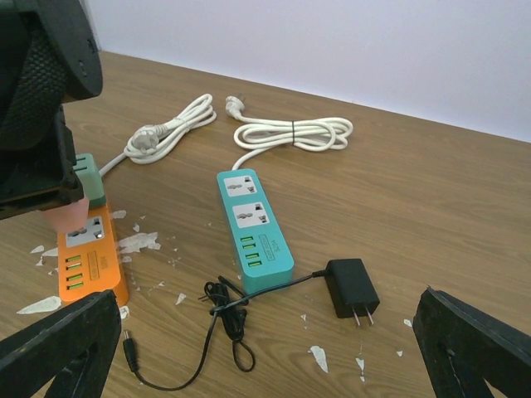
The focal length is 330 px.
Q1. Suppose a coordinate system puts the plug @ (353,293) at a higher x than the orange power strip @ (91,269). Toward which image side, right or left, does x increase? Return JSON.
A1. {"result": "right"}

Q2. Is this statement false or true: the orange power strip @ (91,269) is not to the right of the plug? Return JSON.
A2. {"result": "true"}

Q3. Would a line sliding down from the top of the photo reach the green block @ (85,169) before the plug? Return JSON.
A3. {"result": "yes"}

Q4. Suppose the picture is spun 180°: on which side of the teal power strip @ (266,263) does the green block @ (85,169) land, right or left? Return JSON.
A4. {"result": "right"}

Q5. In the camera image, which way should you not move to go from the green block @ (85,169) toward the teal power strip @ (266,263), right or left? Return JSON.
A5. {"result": "left"}

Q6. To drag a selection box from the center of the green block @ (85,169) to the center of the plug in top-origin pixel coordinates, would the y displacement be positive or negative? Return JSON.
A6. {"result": "positive"}

